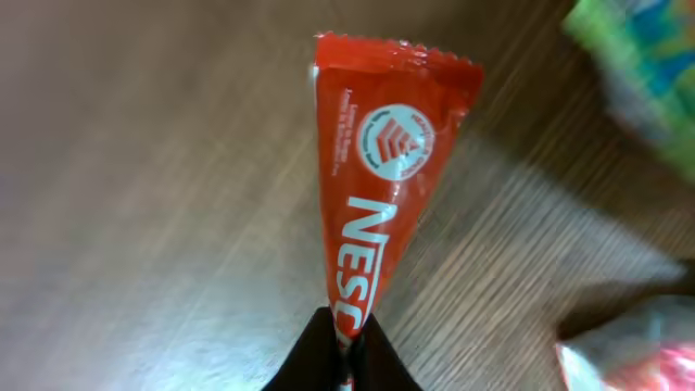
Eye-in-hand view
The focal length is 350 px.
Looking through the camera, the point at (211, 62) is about 6 inches away.
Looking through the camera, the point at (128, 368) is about 6 inches away.
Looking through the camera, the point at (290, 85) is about 6 inches away.
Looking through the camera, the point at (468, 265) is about 6 inches away.
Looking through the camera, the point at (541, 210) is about 5 inches away.
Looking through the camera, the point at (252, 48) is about 6 inches away.
